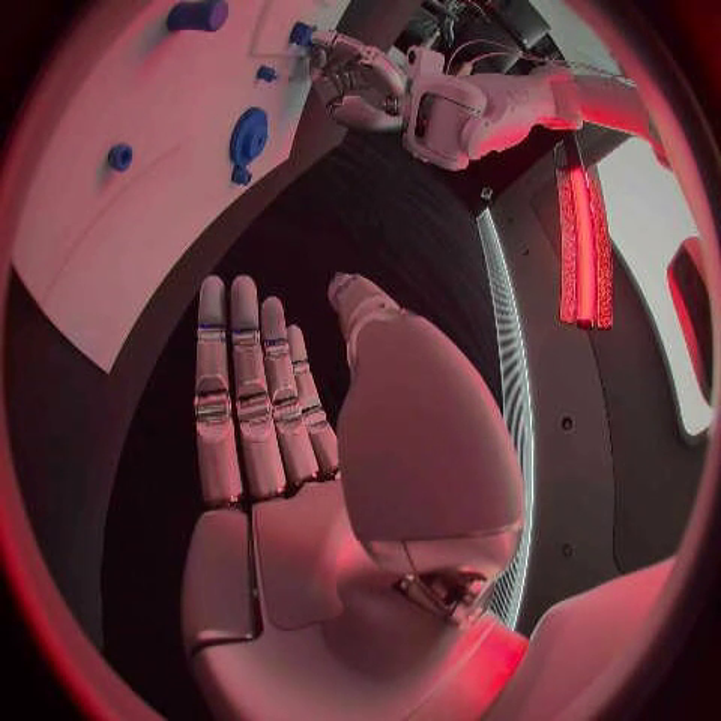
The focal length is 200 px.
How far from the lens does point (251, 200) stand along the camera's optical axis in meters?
0.294

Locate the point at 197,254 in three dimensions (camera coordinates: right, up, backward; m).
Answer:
(-0.224, 0.121, -0.223)

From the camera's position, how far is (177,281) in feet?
0.662

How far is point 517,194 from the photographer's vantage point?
1749mm

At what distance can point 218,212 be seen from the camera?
0.204 m

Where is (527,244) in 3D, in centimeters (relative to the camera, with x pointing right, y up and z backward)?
(176.0, 94.8, -147.9)

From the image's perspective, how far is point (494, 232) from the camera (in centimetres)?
191.7

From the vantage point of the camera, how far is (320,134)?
0.388 metres

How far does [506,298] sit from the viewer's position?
5.032ft

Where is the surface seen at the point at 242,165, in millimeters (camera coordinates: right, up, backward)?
(-137, 191, -182)

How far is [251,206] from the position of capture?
0.307 m

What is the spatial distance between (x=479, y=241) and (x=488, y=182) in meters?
0.821

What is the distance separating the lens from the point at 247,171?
0.194 metres
